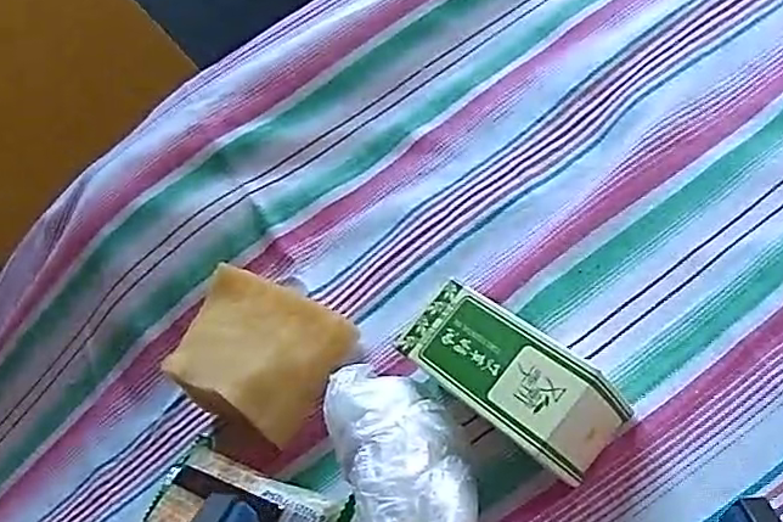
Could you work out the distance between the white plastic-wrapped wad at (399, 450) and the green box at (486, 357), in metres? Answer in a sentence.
A straight line from the white plastic-wrapped wad at (399, 450) to the green box at (486, 357) would be 0.039 m long.
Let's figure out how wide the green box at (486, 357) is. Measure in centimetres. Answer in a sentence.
To grasp the green box at (486, 357), the gripper must open about 3.0 cm.
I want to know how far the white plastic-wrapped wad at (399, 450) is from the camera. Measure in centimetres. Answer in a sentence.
The depth of the white plastic-wrapped wad at (399, 450) is 21.9 cm.
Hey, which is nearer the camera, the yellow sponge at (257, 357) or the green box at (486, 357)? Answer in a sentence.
In the depth comparison of the yellow sponge at (257, 357) and the green box at (486, 357), the closer one is the green box.
